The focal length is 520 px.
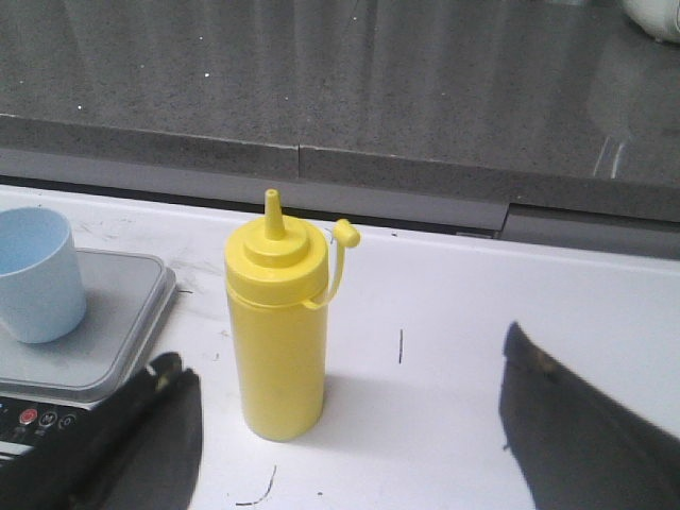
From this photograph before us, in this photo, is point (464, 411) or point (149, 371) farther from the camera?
point (464, 411)

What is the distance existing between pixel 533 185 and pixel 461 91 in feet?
0.625

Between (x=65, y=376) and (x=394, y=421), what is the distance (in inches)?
9.65

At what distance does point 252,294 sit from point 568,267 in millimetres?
389

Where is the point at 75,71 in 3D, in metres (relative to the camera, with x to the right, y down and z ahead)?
(-0.319, -0.210, 0.646)

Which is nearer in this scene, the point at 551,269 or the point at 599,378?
the point at 599,378

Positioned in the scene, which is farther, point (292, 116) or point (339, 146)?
point (292, 116)

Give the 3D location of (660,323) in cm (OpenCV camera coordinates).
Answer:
(30.3, 7.5, 49.4)

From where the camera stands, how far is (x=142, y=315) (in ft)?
1.411

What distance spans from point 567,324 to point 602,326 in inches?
1.25

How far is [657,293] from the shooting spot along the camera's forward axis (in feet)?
1.721

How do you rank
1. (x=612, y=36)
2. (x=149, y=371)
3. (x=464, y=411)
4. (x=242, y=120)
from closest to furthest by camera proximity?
(x=149, y=371) → (x=464, y=411) → (x=242, y=120) → (x=612, y=36)

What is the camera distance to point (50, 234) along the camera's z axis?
0.394 m

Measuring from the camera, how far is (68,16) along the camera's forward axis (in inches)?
31.50

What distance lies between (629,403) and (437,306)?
172 mm

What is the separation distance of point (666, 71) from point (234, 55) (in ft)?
1.967

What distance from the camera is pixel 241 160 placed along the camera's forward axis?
549mm

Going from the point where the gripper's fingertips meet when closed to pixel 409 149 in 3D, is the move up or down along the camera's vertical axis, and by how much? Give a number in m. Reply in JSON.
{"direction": "up", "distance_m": 0.128}

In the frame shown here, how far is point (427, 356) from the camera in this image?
0.453 metres

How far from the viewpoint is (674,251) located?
56.3cm

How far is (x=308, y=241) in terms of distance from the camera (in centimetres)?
30.3

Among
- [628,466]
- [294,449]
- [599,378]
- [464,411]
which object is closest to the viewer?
[628,466]

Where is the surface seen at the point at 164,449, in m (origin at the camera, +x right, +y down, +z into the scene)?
(-0.032, 0.038, 0.097)

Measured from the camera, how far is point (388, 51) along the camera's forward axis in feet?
2.467

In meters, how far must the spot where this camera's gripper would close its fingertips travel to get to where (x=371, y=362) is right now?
0.337

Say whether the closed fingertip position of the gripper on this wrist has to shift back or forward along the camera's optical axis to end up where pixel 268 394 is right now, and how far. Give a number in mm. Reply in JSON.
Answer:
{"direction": "forward", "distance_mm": 233}

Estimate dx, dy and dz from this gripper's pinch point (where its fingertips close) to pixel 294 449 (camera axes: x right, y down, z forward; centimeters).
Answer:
(-3.3, 11.8, 26.6)
